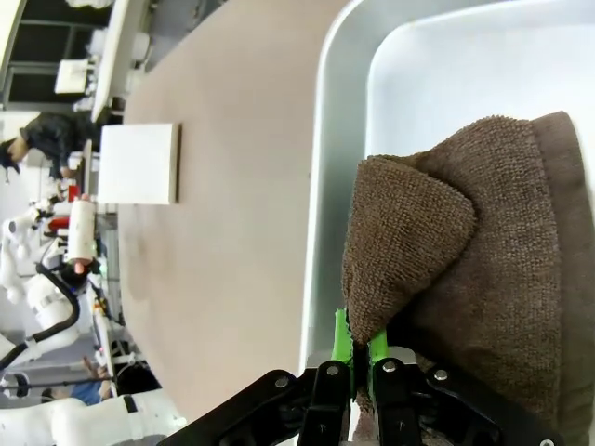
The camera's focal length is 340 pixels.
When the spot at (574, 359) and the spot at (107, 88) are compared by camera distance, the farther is the spot at (107, 88).
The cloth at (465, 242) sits 107 mm from the camera.
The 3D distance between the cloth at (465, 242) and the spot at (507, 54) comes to 91 mm.
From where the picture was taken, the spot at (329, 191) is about 178 mm away.
